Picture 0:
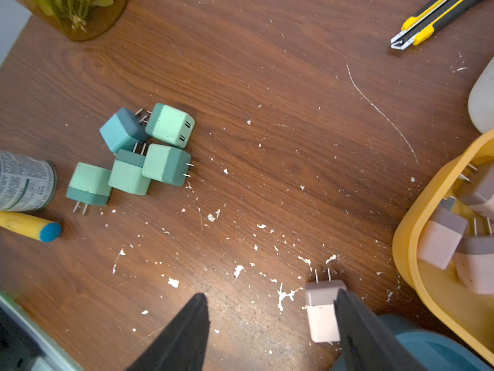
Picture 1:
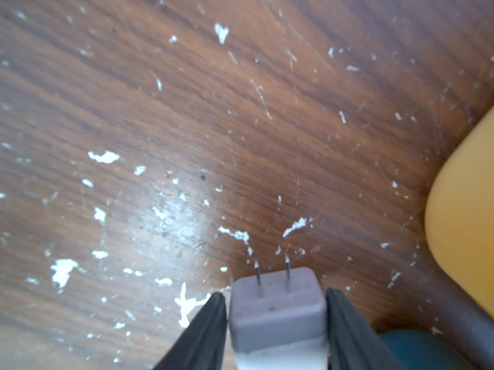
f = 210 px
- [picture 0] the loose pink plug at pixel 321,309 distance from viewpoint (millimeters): 197
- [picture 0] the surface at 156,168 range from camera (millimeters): 276
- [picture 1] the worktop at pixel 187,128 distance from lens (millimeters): 92
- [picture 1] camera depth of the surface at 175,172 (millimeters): 95
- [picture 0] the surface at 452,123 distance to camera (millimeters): 222
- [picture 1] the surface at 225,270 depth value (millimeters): 105
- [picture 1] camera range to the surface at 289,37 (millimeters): 85
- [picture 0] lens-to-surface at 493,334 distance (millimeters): 175
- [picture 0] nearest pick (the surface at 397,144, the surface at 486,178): surface at 486,178
